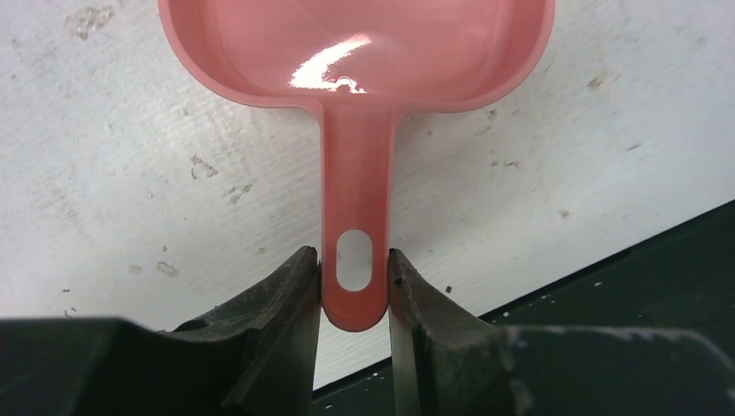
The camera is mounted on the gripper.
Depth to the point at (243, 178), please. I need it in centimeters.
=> 19.2
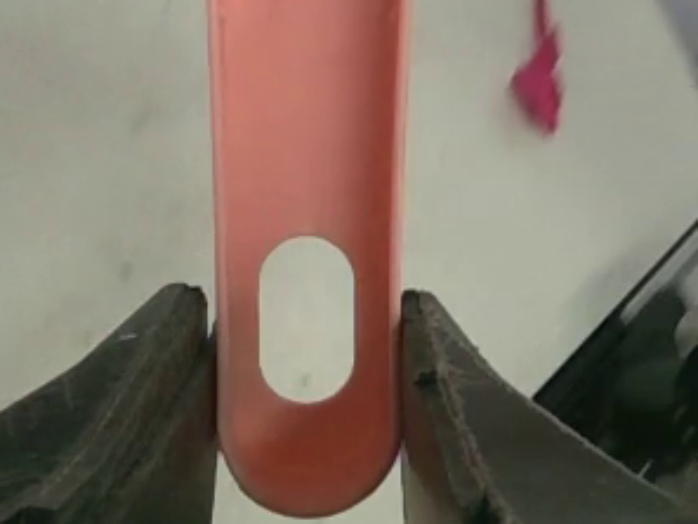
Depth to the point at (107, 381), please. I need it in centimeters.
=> 10.4
